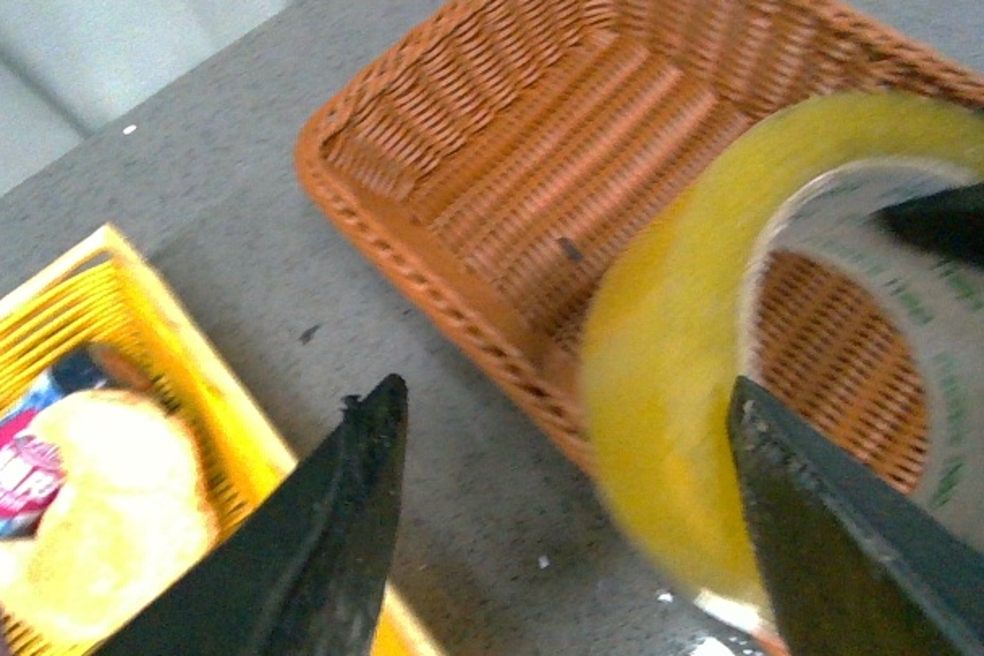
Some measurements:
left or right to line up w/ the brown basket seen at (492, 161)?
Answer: left
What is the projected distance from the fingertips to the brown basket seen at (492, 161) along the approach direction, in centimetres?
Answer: 25.5 centimetres
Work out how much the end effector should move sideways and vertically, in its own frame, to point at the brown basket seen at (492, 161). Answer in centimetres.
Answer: left 1.2 centimetres, then down 5.2 centimetres
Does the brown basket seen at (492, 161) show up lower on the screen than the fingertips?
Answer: no
